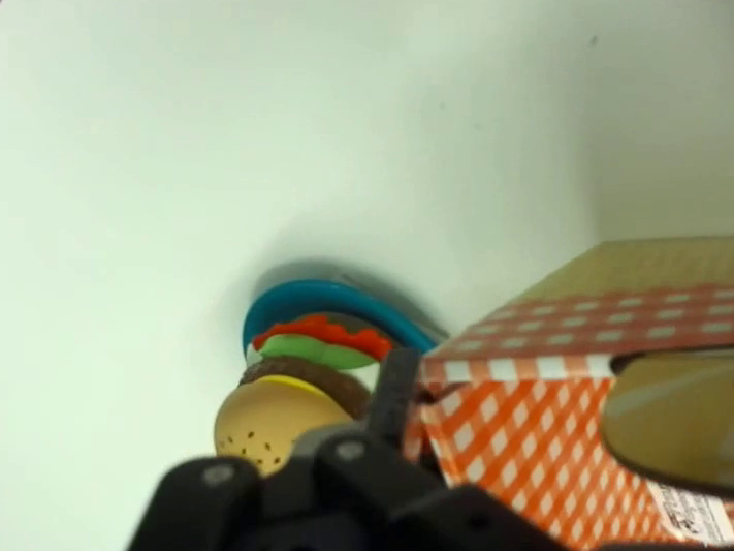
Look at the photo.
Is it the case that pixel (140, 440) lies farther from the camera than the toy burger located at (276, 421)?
yes
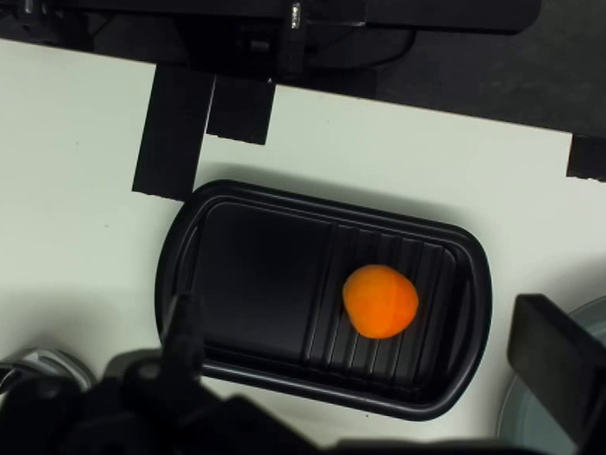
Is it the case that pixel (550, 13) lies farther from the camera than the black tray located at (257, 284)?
yes
